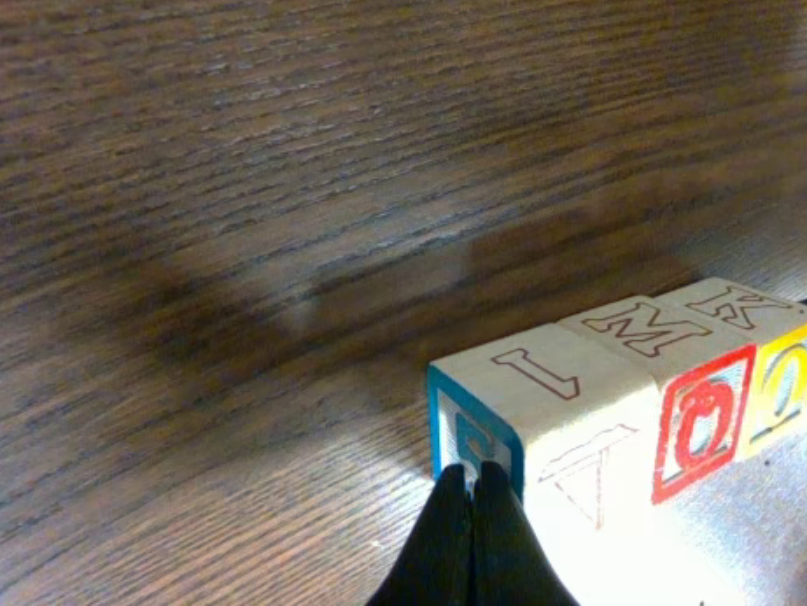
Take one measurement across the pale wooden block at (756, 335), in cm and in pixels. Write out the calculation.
True span ≈ 3.8 cm
Edge pixels: (728, 280), (802, 423)
Apparent span = √((802 − 728)² + (423 − 280)²) = 161 px
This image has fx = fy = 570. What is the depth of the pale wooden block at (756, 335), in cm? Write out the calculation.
Distance = focal length × true span ÷ apparent span = 570 × 3.8 ÷ 161 = 13.5 cm
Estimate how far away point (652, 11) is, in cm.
11.4
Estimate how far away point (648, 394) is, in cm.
9.9
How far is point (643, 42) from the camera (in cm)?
11.5
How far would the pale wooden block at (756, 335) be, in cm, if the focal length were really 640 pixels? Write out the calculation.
Distance = focal length × true span ÷ apparent span = 640 × 3.8 ÷ 161 = 15.1 cm
